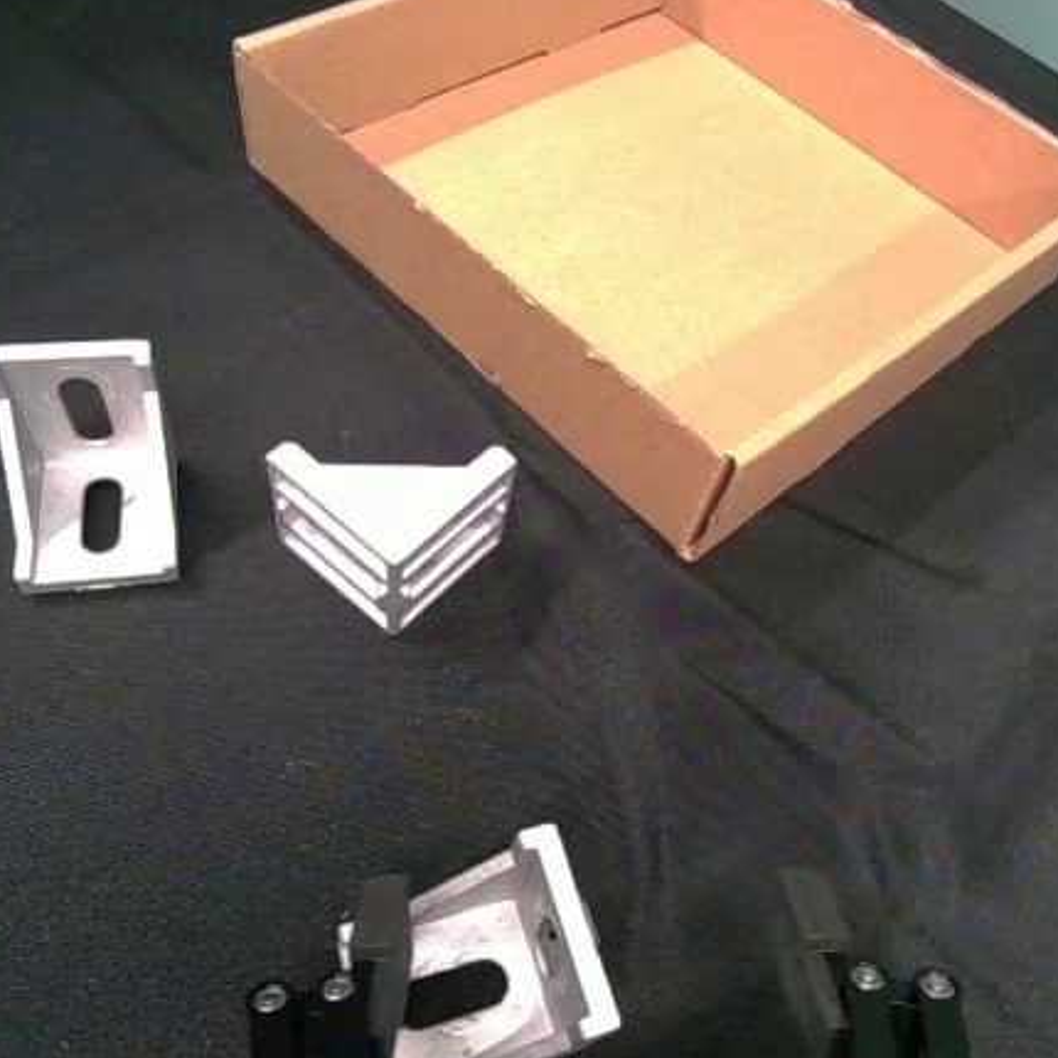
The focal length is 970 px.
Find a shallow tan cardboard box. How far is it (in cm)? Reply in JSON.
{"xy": [695, 210], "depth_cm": 33.1}
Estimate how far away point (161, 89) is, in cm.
32.8
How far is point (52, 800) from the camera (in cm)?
19.9
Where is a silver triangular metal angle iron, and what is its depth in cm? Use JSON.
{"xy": [392, 532], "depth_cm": 20.5}
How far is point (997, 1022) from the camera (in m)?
0.203
